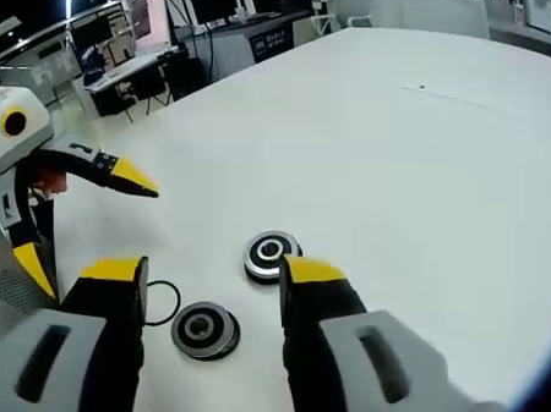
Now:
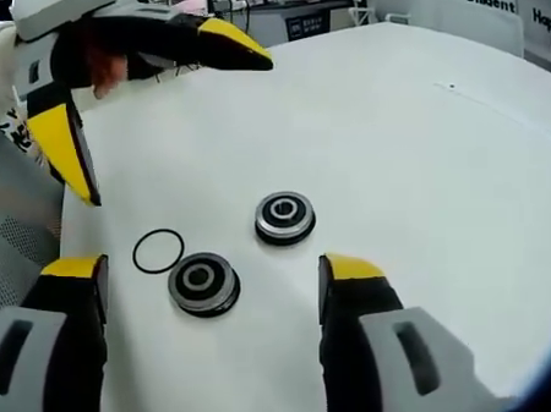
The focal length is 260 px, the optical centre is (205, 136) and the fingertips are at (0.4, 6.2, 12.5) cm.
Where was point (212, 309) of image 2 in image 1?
[215, 354]
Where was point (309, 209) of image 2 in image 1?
[294, 245]
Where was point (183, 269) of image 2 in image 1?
[183, 320]
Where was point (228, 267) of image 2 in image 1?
[225, 313]
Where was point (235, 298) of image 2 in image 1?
[236, 342]
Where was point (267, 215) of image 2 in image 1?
[255, 258]
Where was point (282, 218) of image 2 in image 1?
[269, 259]
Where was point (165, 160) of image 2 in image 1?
[150, 208]
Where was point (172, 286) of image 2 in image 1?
[175, 336]
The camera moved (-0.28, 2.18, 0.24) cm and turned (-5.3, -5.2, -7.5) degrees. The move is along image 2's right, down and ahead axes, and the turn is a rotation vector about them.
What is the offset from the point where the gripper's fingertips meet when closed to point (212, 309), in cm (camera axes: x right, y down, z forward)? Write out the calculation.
In image 1: (215, 354)
Lens distortion: too large to triangulate
Depth by eye: about 12.5 cm
Right of the camera: about 0.4 cm
Down from the camera: about 9.9 cm
Offset = (right, down, depth) - fingertips = (0.4, 9.9, 12.5) - (0.4, 6.2, 12.5) = (0.0, 3.7, 0.0) cm
Between the fingers? no
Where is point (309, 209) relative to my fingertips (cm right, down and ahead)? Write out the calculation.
In image 1: (294, 245)
Lens distortion: too large to triangulate
Depth by eye: about 16.6 cm
Right of the camera: about 7.2 cm
Down from the camera: about 5.1 cm
Offset = (right, down, depth) - fingertips = (7.2, 5.1, 16.6) - (0.4, 6.2, 12.5) = (6.8, -1.1, 4.1) cm
Between the fingers? no
